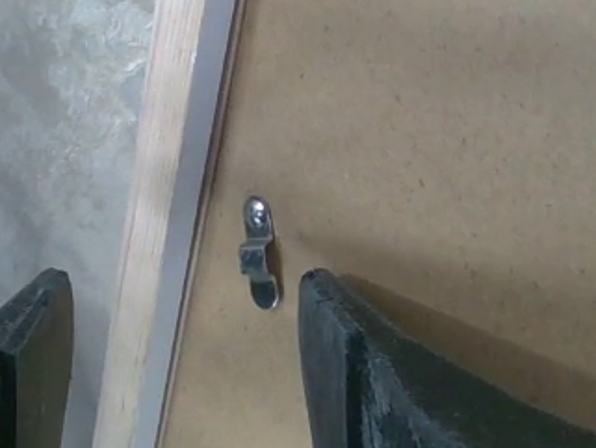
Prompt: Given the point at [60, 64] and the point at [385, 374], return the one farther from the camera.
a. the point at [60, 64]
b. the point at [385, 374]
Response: a. the point at [60, 64]

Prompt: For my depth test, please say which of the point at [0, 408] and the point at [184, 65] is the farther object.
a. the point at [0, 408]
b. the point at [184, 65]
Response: b. the point at [184, 65]

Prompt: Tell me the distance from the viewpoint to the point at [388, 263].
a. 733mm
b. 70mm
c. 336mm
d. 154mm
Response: d. 154mm

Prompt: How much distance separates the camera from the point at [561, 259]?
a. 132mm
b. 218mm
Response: a. 132mm

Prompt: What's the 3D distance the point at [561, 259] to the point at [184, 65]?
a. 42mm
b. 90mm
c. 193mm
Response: b. 90mm

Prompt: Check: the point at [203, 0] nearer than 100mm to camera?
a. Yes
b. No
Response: b. No

